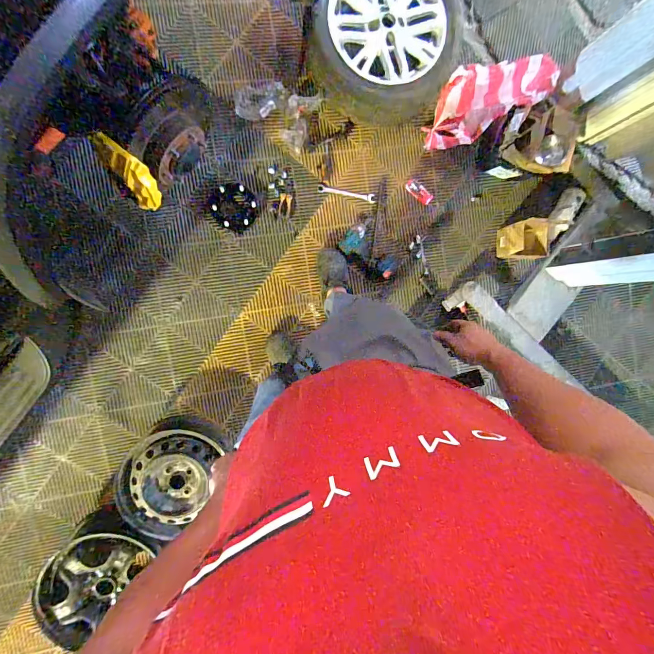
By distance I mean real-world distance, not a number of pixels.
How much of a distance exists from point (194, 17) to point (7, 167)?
0.867 metres

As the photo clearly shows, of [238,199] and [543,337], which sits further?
[543,337]

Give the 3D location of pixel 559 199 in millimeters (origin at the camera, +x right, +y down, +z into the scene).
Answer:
(967, -530, 1522)

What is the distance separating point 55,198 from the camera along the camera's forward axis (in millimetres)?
1173

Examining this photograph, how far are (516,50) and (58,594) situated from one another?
271.4 cm

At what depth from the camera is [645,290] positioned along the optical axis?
1506mm

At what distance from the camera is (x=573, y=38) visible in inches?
59.90

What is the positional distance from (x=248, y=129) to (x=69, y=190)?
0.652 meters

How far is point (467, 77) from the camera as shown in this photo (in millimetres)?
1315

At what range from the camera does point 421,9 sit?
129.4 centimetres

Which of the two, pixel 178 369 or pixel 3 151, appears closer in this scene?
pixel 3 151

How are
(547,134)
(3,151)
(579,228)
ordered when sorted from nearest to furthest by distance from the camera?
(3,151), (547,134), (579,228)

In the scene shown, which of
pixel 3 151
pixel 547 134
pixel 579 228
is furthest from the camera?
pixel 579 228

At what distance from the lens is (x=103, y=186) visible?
1.236 meters

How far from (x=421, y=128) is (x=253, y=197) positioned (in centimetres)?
71.4

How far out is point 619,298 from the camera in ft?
5.170

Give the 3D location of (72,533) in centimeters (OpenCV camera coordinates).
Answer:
(-97.2, 78.7, 139.9)

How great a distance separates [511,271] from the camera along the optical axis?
1.516m

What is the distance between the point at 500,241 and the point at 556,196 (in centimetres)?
30.4

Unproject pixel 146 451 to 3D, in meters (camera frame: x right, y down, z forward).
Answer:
(-0.613, 0.424, 1.248)

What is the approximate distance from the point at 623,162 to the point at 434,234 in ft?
3.070

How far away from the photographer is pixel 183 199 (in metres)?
1.312
